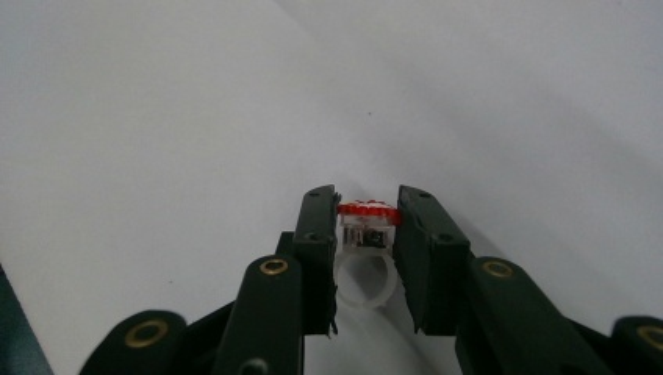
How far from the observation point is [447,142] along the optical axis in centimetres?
12.9

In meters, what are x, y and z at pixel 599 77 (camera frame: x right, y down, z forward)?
(0.102, -0.042, 0.127)

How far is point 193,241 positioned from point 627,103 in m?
0.170

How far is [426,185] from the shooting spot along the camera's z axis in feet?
0.411

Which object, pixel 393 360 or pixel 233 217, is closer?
pixel 393 360

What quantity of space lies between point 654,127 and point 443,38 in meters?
0.082

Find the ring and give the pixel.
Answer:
[365, 241]

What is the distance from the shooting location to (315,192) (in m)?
0.097

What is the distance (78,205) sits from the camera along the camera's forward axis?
145mm

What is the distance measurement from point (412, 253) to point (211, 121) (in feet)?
0.350

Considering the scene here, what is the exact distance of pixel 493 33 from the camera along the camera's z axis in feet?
0.458

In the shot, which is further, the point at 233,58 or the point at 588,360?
the point at 233,58

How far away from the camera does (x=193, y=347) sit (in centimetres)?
5.9

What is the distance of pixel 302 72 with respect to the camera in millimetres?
147

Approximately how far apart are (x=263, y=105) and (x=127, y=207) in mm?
71

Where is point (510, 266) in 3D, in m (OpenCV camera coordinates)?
(0.036, 0.016, 0.069)

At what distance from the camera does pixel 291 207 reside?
0.130m

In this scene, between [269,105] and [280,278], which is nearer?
[280,278]
